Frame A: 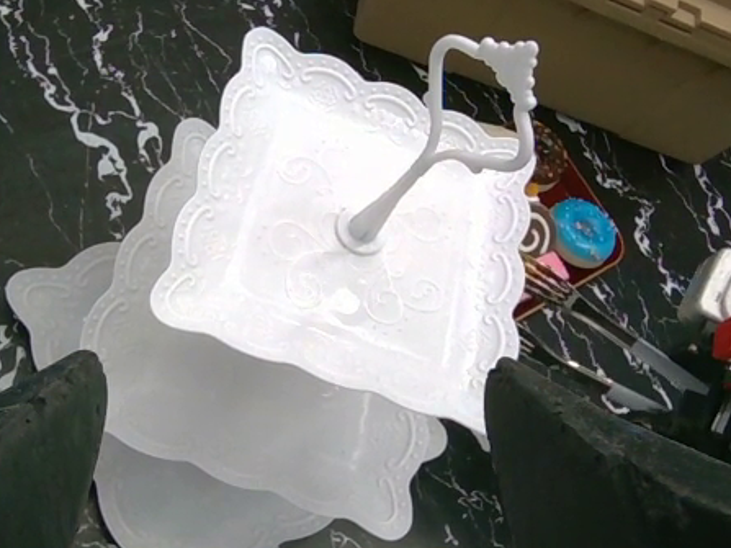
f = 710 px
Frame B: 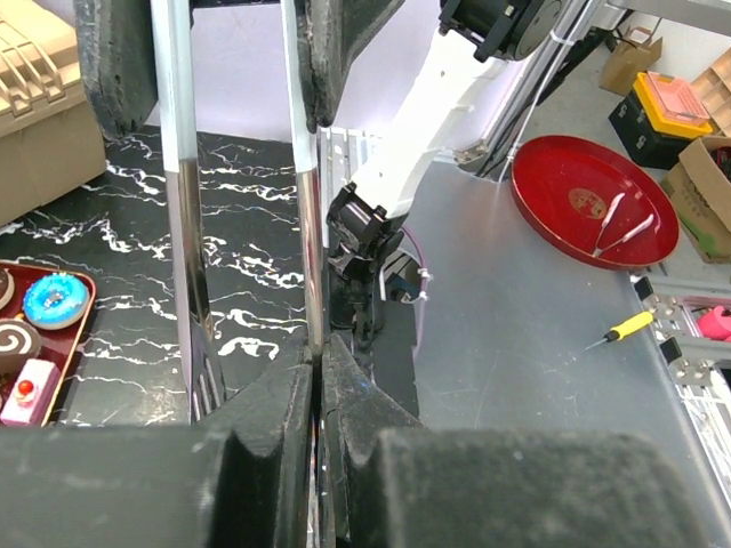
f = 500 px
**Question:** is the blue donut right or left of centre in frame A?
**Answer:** right

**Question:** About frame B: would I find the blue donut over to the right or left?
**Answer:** left

